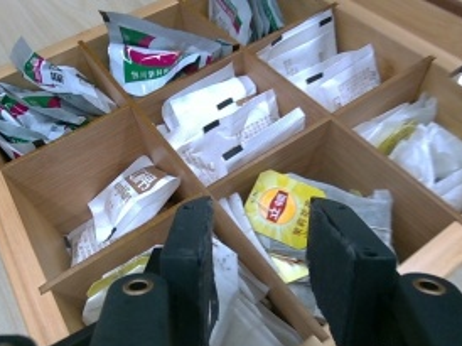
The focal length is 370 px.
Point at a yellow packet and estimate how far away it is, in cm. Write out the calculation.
Pixel: (280, 196)
Edges: (271, 236), (293, 181)
Apparent size = √((293 - 271)² + (236 - 181)²) = 59 px
Real size ≈ 2.6 cm
Depth = focal length · real size / apparent size = 370 · 2.6 / 59 = 16.3 cm
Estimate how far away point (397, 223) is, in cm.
16.2
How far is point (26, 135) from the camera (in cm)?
17.7
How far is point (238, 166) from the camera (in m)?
0.16
